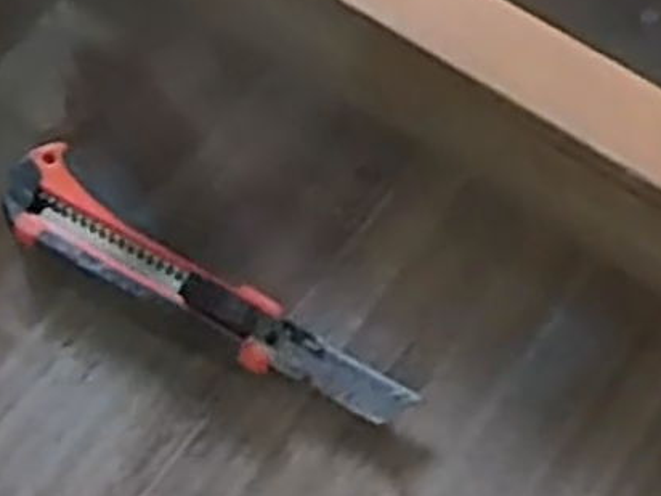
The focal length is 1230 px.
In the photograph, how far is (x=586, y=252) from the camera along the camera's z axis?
1.702 ft

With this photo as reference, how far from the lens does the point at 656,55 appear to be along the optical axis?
3.662 feet

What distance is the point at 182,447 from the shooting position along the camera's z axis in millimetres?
484

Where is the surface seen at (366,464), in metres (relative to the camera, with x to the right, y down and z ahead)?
(0.014, 0.085, 0.480)

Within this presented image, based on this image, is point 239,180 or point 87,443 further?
point 239,180

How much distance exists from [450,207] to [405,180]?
2.4cm

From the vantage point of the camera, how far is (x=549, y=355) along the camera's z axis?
49.9 cm

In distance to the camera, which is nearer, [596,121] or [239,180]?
[596,121]

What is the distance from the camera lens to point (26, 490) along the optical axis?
0.478m

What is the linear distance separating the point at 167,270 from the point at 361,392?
93mm

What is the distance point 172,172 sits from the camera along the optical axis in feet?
1.759

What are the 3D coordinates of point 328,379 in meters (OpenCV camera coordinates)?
(-0.001, 0.052, 0.486)

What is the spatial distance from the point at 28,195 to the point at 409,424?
7.27 inches

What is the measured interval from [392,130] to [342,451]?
150 millimetres

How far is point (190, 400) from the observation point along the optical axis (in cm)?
49.1

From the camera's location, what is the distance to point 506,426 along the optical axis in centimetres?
48.8

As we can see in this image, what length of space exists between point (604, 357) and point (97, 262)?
210 millimetres

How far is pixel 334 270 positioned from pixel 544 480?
12.1cm

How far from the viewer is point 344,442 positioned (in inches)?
19.01

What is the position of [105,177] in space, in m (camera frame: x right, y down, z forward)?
(-0.098, -0.031, 0.529)
